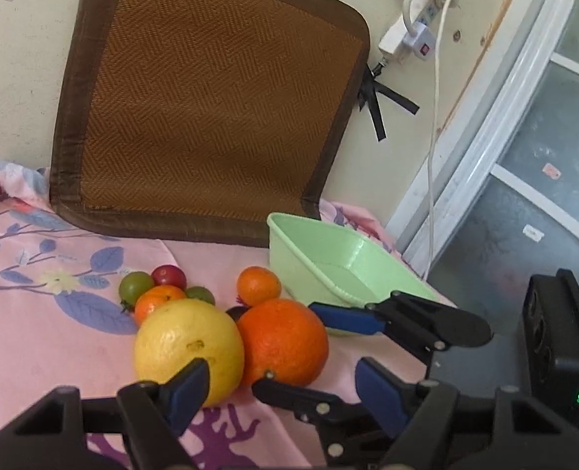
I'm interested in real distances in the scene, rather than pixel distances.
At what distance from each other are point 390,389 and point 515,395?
42 millimetres

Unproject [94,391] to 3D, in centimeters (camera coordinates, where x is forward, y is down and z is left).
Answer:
(17.3, 8.6, 11.2)

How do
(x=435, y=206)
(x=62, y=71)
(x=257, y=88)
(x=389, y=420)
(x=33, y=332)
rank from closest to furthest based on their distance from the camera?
(x=389, y=420) → (x=33, y=332) → (x=62, y=71) → (x=257, y=88) → (x=435, y=206)

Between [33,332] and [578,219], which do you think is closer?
[33,332]

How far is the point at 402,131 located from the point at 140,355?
59.5 cm

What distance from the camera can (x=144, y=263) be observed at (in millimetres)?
308

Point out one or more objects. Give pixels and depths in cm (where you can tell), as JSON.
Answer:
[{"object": "brown woven mat", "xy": [211, 94], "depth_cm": 40.1}, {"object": "yellow citrus", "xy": [188, 350]}, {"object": "glass door", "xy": [576, 187]}, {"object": "large orange", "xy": [282, 343], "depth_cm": 21.1}]

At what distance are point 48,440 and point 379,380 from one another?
10.2cm

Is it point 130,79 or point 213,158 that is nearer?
point 130,79

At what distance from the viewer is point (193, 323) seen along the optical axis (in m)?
0.181

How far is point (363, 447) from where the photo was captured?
155 millimetres

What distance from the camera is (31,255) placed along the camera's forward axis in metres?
0.245

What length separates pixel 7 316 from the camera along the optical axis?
0.598 feet

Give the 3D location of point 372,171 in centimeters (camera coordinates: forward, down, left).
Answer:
(65.1, -11.7, -14.9)

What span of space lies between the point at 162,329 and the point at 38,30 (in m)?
0.333

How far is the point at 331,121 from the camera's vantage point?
50.7 cm

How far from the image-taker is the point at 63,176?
0.352 metres

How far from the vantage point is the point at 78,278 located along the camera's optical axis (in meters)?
0.251
